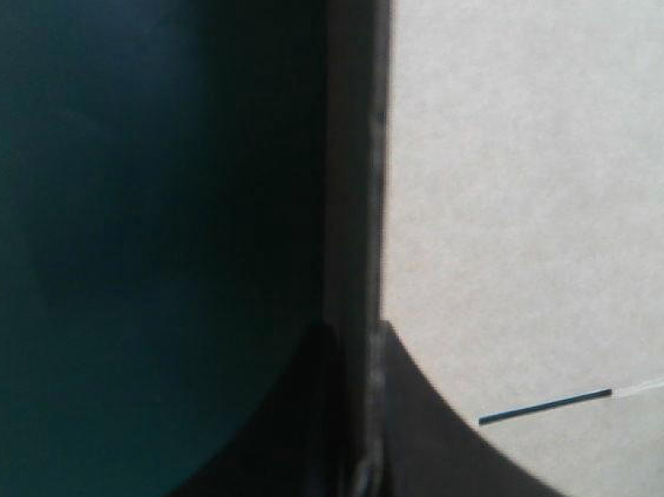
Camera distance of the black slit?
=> Approximately 21.2 cm.
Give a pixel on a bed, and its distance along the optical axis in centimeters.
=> I'd need a view that shows the bed, and this one doesn't.
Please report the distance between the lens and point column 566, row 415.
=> It's roughly 21.7 cm from the lens.
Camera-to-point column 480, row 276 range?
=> Maybe 18.0 cm.
